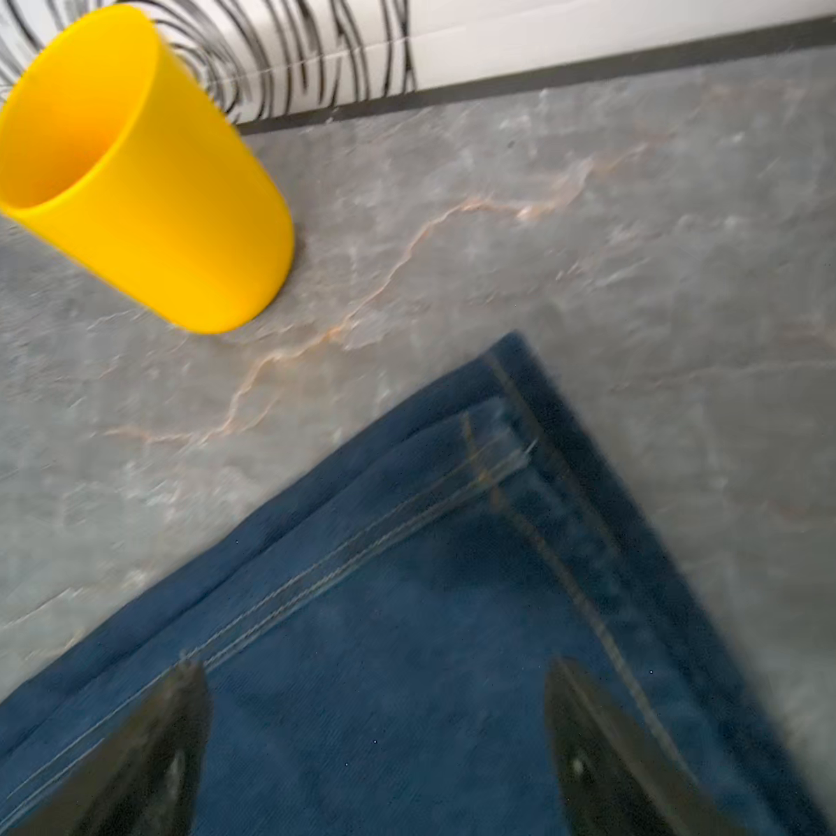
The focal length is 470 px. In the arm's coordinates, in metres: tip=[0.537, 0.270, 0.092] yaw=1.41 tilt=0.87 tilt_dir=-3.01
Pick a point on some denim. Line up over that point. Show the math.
Denim: pixel (459, 554)
Spot straight below the gripper: (448, 653)
Offset right in the image ≈ 0.006 m
Offset up in the image ≈ 0.031 m
Image right, in the arm's axes = (cos(yaw), sin(yaw)) = (cos(1.41), sin(1.41)) = (0.160, 0.987)
Image up, in the arm's axes = (-sin(yaw), cos(yaw)) = (-0.987, 0.160)
Move = offset right * image right + offset up * image up = 0.006 * (0.160, 0.987) + 0.031 * (-0.987, 0.160) = (-0.030, 0.011) m
Goal = tip + move = (0.537, 0.270) + (-0.030, 0.011) = (0.507, 0.281) m
Distance to move = sqrt((-0.030)^2 + 0.011^2) = 0.032 m
Already lined up (within 0.02 m)? 0.032 >= 0.02, so no
